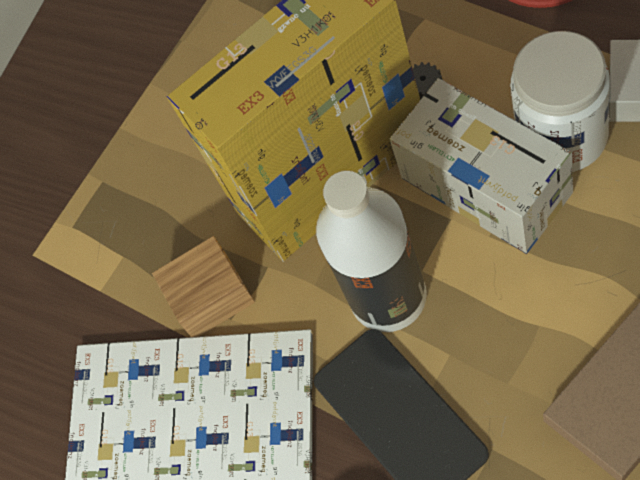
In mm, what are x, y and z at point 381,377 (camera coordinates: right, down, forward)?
(49, 110, 974)

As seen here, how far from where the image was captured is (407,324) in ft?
3.261

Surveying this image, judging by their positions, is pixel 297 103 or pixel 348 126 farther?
pixel 348 126

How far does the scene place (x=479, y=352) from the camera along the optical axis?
975 millimetres

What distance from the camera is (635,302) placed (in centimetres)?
96.6

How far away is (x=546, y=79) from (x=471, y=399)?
256mm

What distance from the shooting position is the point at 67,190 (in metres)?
1.117

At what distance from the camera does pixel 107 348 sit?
103.2cm

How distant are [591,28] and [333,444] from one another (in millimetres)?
431

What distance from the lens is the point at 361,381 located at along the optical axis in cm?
97.6

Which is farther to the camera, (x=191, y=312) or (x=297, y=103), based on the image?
(x=191, y=312)

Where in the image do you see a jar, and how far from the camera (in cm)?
[564, 93], 93.1 cm

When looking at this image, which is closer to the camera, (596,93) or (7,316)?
(596,93)

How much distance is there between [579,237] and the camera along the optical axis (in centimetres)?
99.8

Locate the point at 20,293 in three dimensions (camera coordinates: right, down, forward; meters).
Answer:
(-0.266, 0.047, 1.083)

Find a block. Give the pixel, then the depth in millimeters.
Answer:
[202,288], 1000 millimeters

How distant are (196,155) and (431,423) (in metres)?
0.333

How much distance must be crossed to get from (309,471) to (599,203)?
1.060ft

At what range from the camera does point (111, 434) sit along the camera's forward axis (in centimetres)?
99.9
